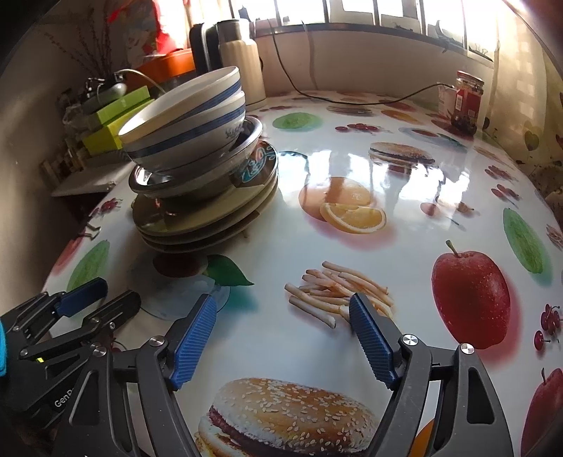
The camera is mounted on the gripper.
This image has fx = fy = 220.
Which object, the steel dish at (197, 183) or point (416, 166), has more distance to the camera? point (416, 166)
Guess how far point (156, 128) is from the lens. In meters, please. 0.104 m
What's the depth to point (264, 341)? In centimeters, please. 11.3 cm
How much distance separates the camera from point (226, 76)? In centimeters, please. 11.1 cm
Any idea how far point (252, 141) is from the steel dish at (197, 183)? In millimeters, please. 49 mm
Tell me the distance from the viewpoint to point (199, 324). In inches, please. 3.6 in
